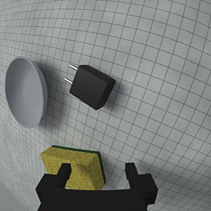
1. How far from the tips of my gripper is the sponge?
2.3 cm
2. How far should the hand move laterally to line up with the bowl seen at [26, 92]?
13.4 cm left
3. For the gripper to line up with the bowl, what vertical move in the gripper frame is needed?
8.7 cm up
4. please estimate depth for the bowl
22.3 cm
